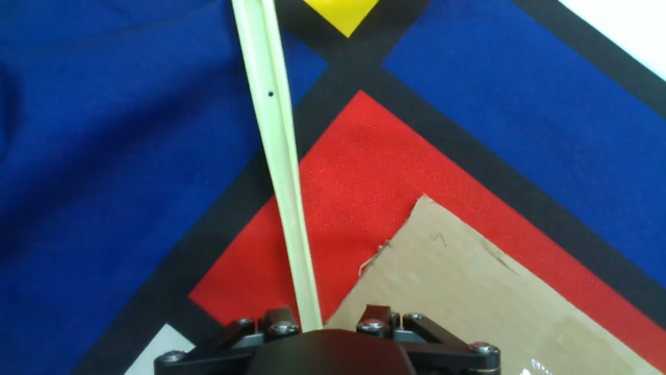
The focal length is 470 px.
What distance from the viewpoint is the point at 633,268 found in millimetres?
289

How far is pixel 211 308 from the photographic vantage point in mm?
291

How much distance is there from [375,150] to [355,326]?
0.359ft

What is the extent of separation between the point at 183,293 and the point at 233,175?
0.08 meters

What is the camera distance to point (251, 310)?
0.29 metres

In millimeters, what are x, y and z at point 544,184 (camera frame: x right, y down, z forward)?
(130, 1, 294)

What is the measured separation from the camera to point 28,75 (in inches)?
11.34

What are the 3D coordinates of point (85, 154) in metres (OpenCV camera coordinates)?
(-0.156, -0.018, 0.294)

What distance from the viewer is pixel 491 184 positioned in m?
0.29

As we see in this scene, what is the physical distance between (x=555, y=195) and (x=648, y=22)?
5.06 inches

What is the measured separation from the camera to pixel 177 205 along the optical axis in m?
0.30

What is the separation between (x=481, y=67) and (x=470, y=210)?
0.09 metres

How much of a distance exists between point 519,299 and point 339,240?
0.12 m

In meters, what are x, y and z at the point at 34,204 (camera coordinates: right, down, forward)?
(-0.186, 0.013, 0.292)

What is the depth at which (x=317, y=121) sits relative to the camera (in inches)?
11.83

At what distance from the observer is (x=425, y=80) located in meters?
0.30

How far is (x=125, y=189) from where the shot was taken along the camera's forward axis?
0.973 feet

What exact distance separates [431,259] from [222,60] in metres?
0.18

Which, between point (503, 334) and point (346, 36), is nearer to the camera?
point (503, 334)
